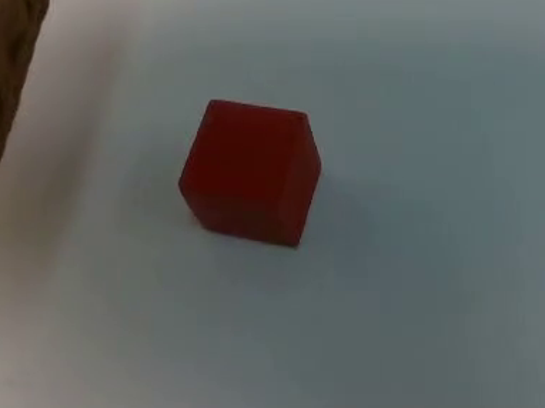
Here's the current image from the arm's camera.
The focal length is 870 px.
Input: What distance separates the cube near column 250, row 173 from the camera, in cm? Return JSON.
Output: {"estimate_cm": 39.3}
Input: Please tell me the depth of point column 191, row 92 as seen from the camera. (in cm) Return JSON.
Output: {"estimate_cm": 48.4}
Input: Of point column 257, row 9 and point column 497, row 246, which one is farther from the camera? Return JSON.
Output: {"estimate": "point column 257, row 9"}
